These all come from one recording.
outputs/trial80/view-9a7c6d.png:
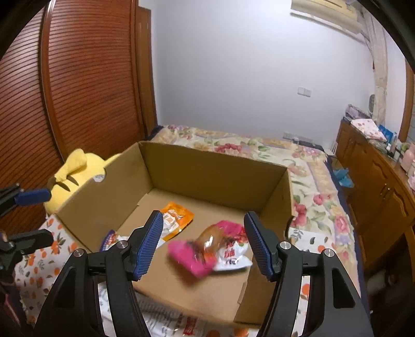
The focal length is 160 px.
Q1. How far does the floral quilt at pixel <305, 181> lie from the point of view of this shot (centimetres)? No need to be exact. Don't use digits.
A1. Eighty centimetres.

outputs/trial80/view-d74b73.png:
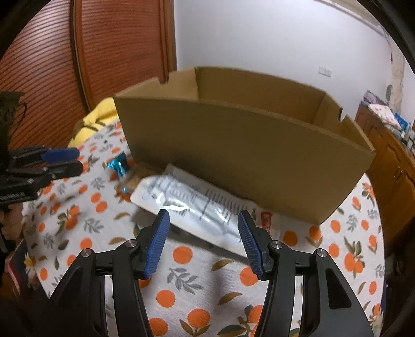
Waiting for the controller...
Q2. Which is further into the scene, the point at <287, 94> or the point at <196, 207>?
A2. The point at <287, 94>.

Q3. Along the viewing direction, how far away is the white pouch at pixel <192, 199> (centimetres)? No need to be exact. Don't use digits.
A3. Sixteen centimetres.

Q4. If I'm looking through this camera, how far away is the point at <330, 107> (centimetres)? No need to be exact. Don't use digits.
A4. Twenty centimetres.

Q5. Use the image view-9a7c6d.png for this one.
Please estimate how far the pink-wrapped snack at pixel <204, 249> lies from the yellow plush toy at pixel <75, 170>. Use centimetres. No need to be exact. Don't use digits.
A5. Sixty-six centimetres.

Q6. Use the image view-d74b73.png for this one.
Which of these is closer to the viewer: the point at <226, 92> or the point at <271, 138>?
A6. The point at <271, 138>.

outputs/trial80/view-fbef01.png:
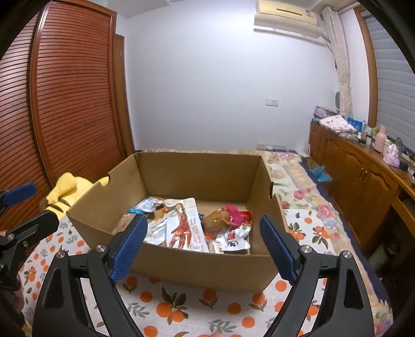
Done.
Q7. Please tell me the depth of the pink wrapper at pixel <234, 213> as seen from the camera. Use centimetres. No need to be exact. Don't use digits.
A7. Twenty-nine centimetres.

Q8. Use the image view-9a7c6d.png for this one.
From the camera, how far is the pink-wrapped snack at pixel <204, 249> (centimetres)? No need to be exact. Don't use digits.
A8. Twenty-one centimetres.

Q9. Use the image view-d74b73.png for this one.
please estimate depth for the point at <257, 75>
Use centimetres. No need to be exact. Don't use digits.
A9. Twenty-eight centimetres.

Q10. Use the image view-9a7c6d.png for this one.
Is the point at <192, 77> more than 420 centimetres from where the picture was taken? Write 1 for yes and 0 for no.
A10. 0

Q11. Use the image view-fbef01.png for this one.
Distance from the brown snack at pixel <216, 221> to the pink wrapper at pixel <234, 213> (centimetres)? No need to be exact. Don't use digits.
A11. Four centimetres.

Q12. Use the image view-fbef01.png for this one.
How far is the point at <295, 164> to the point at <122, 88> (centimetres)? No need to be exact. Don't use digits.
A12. Two hundred sixteen centimetres.

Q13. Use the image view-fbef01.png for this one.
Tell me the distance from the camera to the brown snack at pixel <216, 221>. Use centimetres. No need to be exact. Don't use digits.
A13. Twenty-nine centimetres.

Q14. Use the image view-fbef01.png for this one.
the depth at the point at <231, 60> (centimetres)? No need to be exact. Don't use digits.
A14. One hundred fifty-six centimetres.

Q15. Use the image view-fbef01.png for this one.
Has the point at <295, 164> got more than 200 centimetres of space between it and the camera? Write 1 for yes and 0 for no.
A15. 0

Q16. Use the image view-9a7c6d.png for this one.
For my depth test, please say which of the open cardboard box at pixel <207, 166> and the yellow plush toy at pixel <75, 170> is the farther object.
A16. The yellow plush toy.

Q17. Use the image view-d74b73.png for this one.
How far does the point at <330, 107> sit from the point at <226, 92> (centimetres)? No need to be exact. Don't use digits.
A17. Twenty-three centimetres.

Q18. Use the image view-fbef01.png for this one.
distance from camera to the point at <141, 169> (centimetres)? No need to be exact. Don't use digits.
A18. Thirty-nine centimetres.

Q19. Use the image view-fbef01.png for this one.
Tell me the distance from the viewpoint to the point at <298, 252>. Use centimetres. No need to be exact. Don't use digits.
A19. Seven centimetres.

